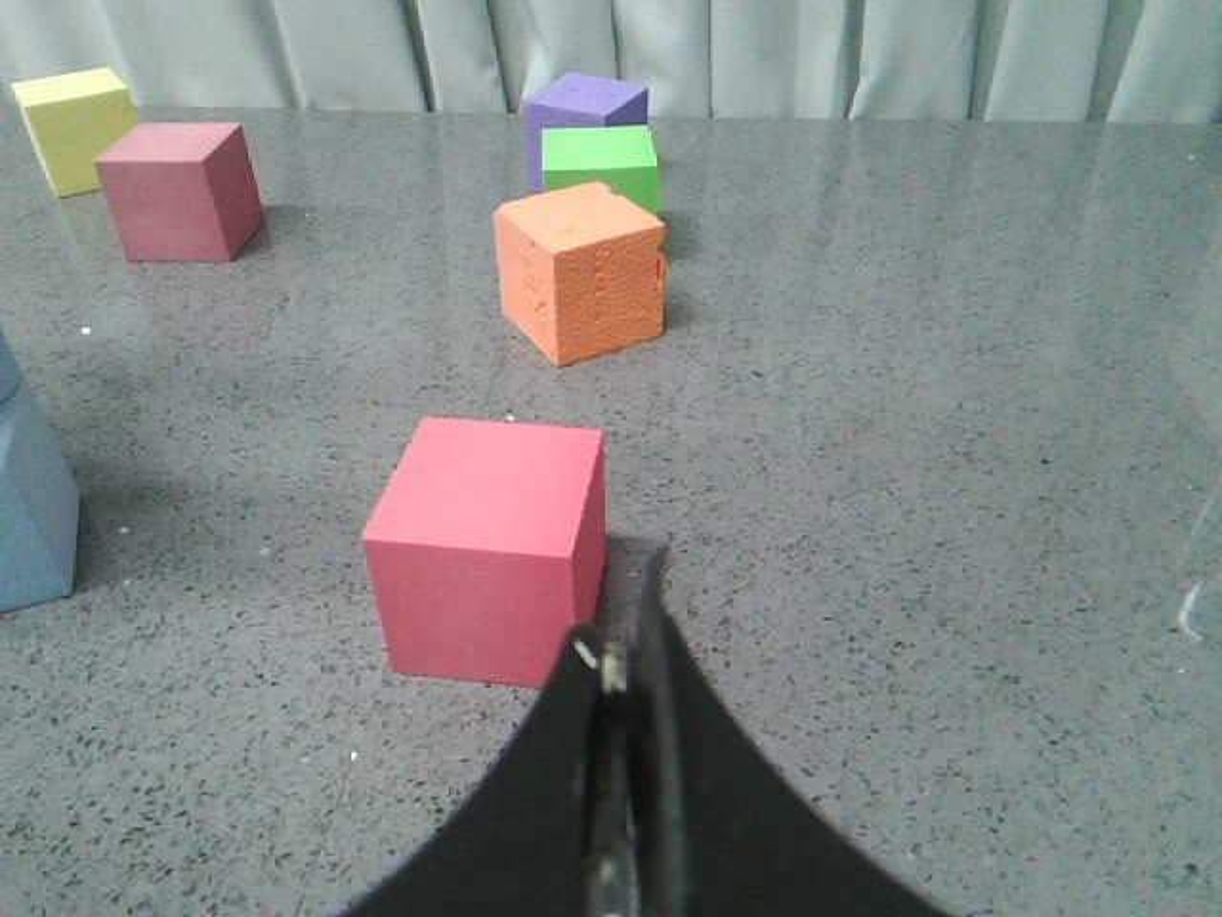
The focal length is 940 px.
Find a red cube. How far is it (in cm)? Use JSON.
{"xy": [485, 533], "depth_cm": 27.0}
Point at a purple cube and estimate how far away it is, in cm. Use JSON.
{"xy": [583, 100], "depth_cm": 57.9}
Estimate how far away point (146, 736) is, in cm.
28.9
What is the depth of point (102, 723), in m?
0.293
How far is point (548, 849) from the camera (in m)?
0.069
